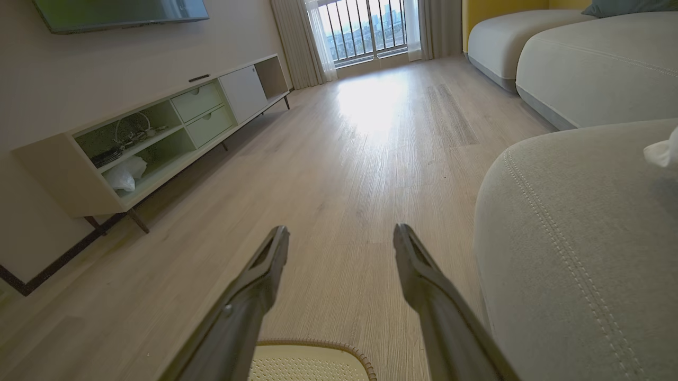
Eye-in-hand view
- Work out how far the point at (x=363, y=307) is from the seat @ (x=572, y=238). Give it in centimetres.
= 46.9
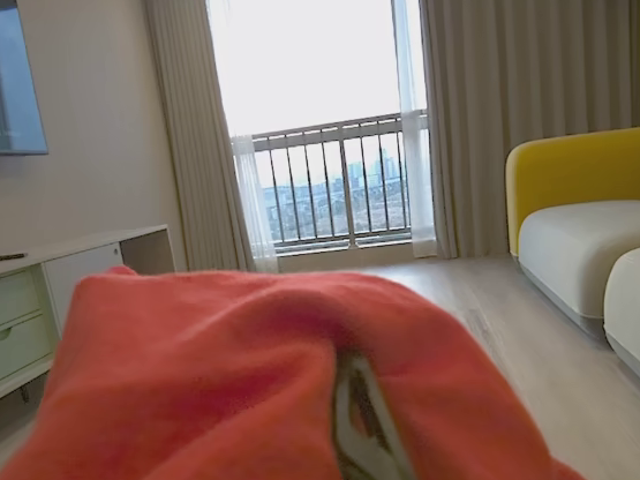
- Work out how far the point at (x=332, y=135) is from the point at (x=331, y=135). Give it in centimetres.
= 0.8
